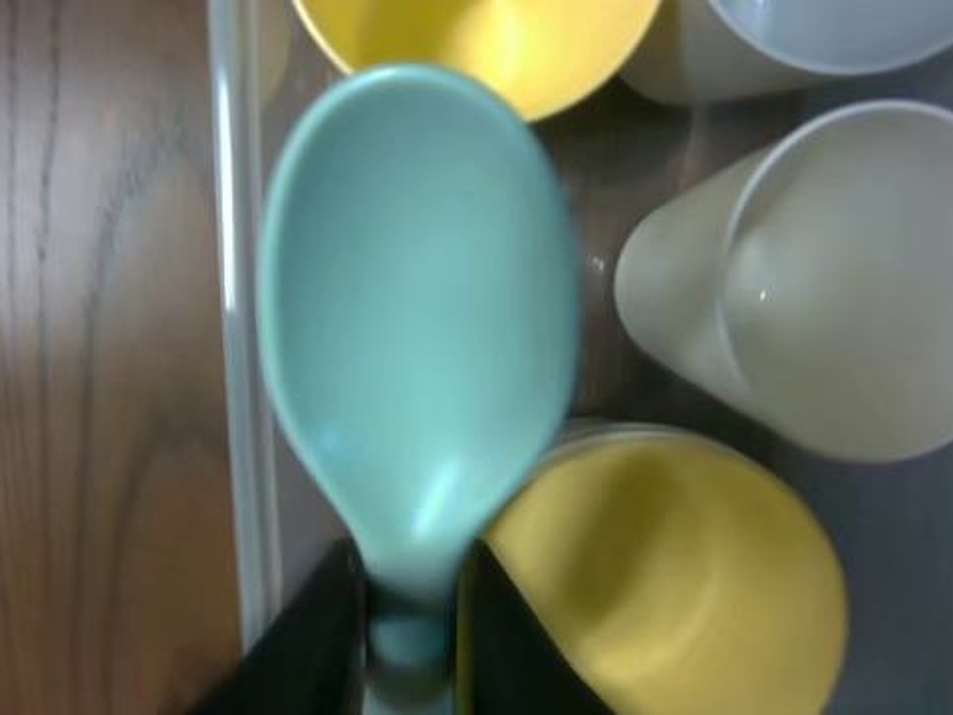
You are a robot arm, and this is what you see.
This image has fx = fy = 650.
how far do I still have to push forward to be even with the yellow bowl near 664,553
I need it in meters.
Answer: 0.08 meters
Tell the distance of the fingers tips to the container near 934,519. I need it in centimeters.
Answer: 26 centimeters
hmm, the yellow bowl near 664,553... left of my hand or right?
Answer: Right
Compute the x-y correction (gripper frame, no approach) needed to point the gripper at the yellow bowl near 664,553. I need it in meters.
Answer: Right 0.08 meters, then down 0.06 meters
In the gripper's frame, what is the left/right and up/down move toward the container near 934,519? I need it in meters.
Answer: Right 0.20 meters, then down 0.09 meters
